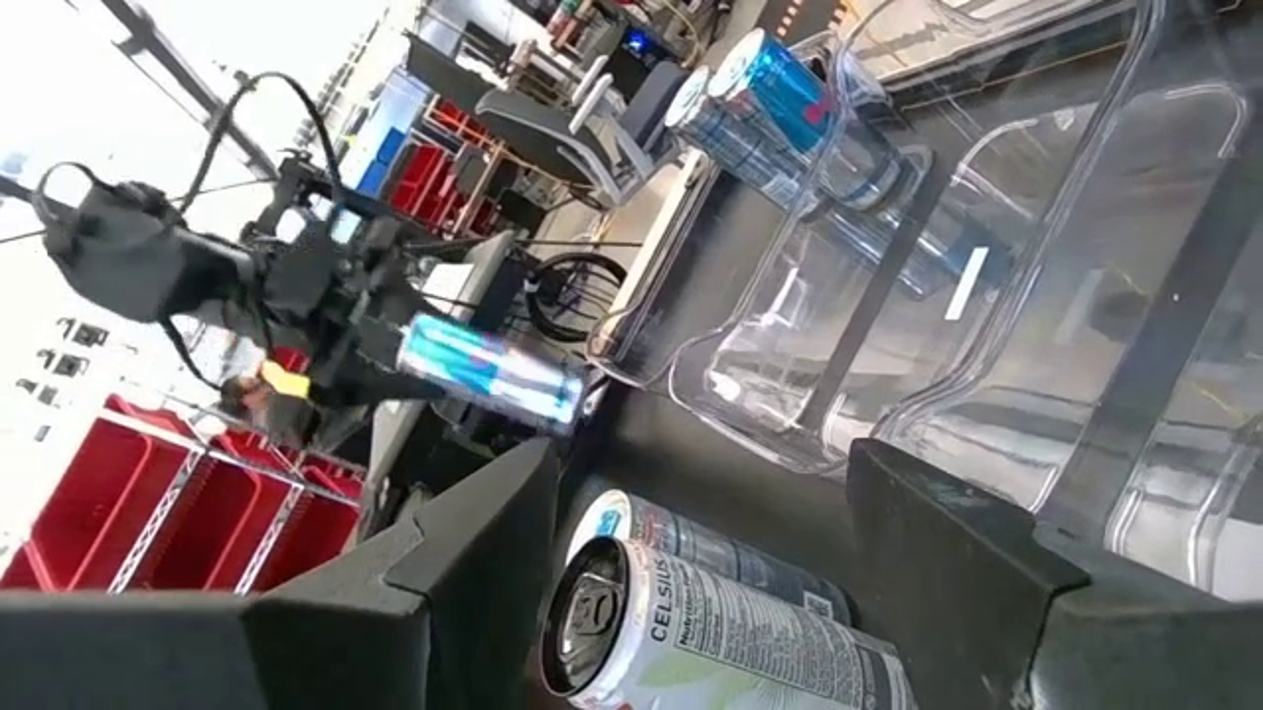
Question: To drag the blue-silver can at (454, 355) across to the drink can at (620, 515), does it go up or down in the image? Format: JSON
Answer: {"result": "down"}

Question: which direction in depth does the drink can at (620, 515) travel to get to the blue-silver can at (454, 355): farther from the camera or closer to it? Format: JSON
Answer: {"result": "farther"}

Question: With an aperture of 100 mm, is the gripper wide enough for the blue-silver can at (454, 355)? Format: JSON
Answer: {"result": true}

